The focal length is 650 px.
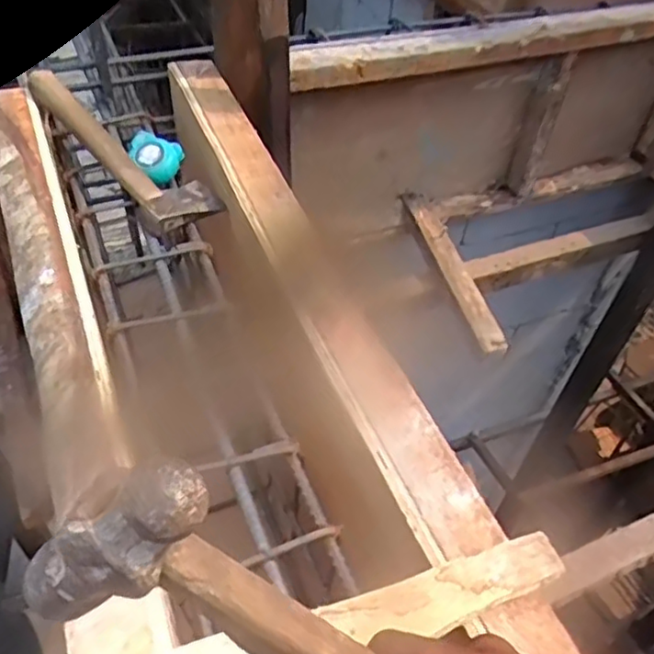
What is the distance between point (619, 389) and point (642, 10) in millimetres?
1646

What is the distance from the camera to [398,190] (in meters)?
1.37

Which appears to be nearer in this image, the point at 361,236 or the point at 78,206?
the point at 78,206

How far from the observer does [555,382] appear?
2329 mm

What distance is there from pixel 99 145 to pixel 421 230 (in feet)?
2.27

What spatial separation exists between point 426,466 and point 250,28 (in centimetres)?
71.1

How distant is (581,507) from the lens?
2.43 metres

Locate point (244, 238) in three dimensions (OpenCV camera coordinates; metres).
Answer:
(-0.106, -0.114, 0.839)

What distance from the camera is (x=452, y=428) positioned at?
8.159 ft

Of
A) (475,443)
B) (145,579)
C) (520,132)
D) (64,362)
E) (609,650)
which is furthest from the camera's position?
(475,443)

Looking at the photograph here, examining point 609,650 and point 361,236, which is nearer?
point 361,236

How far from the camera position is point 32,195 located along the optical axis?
2.516 ft

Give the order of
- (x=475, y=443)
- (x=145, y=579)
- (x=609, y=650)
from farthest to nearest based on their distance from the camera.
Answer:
1. (x=475, y=443)
2. (x=609, y=650)
3. (x=145, y=579)

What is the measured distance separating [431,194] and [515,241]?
46.2 cm

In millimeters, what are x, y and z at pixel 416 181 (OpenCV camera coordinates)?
(193, -314, 1402)

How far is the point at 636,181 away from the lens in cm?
155.8

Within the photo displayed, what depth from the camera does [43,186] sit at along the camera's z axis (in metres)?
0.78

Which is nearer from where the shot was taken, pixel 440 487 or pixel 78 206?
pixel 440 487

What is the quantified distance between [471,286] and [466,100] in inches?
14.80

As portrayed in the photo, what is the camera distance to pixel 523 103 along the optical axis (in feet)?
4.31

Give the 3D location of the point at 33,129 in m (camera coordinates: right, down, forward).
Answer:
(-0.384, -0.258, 0.852)

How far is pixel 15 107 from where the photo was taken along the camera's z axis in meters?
0.88

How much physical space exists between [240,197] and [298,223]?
8.1 centimetres
